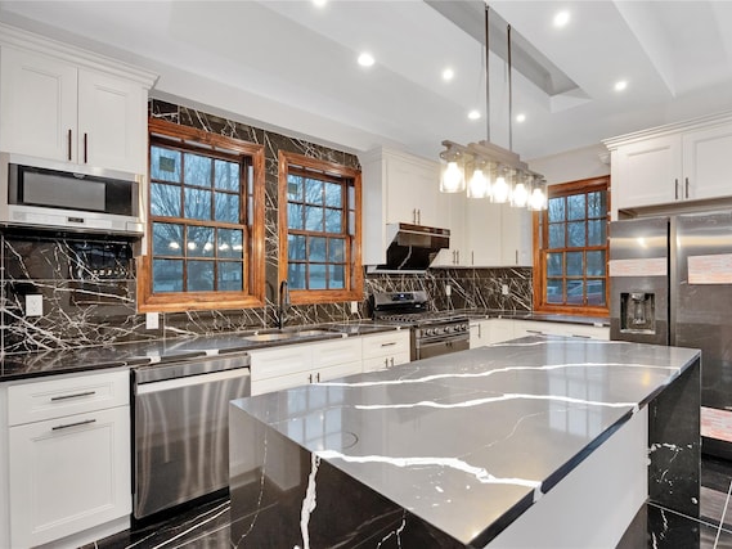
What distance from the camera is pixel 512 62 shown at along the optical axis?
2.71 metres

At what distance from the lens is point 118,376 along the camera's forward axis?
212cm

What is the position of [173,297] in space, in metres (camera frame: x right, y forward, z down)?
(-1.36, 2.96, 0.16)

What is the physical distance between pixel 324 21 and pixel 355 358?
2217mm

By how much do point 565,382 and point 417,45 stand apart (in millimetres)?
1977

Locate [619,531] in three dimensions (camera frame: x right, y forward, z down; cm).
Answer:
(124, 196, 126)

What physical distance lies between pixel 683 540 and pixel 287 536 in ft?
6.97

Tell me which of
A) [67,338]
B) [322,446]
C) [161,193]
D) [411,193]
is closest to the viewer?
[322,446]

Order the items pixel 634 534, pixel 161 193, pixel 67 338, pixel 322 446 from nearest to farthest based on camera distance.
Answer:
pixel 322 446 → pixel 634 534 → pixel 67 338 → pixel 161 193

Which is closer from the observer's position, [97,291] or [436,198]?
[97,291]

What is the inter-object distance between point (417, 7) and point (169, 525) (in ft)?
9.78

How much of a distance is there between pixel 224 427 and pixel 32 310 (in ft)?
4.12

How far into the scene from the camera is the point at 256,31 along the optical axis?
92.9 inches

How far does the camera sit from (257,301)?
335cm

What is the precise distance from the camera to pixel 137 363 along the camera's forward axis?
2161 mm

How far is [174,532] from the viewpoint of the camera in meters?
2.17

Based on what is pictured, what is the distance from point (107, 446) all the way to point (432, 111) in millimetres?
3176

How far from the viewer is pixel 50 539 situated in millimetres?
1953

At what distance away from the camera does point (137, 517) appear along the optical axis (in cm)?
217

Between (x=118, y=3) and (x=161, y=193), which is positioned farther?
(x=161, y=193)

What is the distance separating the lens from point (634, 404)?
1247 mm

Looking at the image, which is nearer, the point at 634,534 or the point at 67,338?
the point at 634,534

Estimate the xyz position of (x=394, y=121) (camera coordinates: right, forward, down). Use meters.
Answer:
(0.26, 3.69, -1.37)
